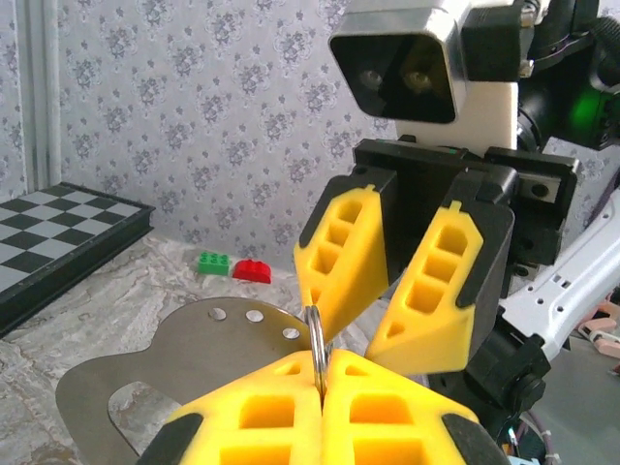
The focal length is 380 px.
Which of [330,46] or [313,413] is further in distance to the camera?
[330,46]

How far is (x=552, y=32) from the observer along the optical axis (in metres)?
0.174

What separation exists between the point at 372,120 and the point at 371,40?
54.1 cm

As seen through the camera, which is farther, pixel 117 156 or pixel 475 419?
pixel 117 156

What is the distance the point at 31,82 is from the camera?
2.124 ft

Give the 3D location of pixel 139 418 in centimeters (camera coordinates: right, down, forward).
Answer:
(-16.9, 17.8, 36.1)

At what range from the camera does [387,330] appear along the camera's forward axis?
127mm

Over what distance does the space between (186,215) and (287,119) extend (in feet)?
0.900

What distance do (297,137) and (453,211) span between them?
1.825ft

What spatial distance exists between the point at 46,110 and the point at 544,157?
80.4 cm

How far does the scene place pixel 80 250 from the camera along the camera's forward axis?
50.9 centimetres

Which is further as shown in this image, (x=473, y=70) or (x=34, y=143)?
(x=34, y=143)

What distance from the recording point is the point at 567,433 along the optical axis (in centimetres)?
48.7

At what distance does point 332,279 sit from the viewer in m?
0.145

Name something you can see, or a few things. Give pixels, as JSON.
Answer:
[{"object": "keyring", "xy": [315, 334]}]

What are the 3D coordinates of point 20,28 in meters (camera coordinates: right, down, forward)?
(-0.475, -0.330, 0.609)

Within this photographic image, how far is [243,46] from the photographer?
0.620 m

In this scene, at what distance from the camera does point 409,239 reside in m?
0.189
